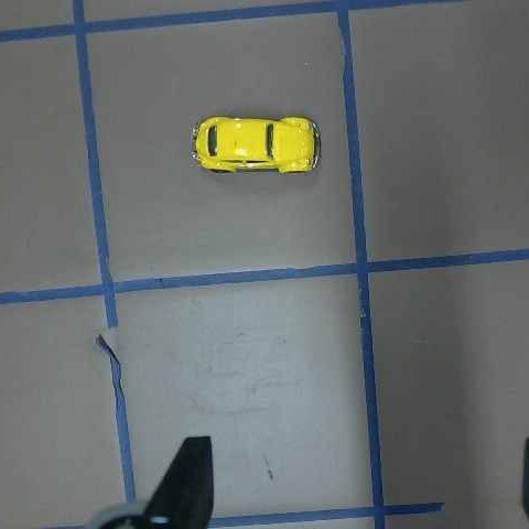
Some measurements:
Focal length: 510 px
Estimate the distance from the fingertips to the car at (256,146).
about 33.6 cm

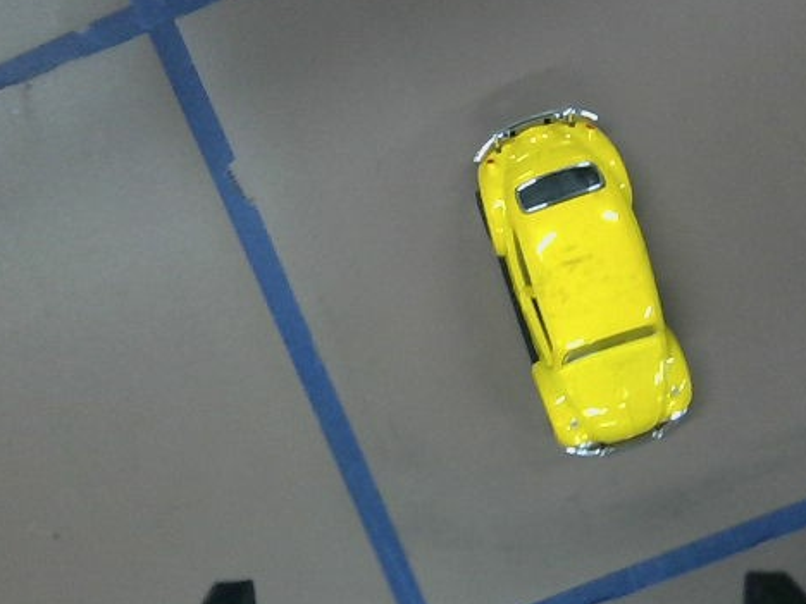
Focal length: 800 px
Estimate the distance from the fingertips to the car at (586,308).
about 10.7 cm

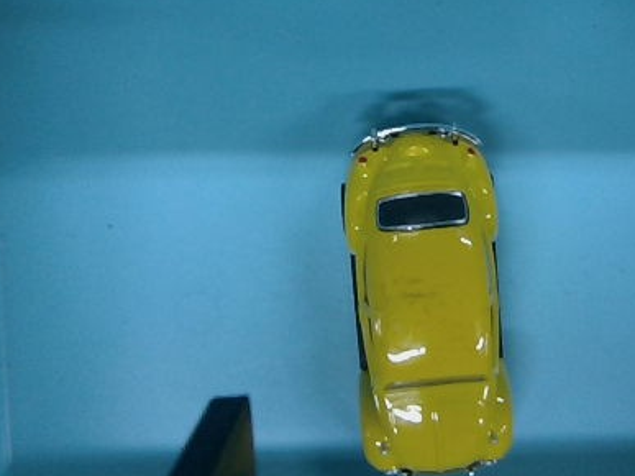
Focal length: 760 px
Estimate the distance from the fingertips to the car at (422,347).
about 5.2 cm

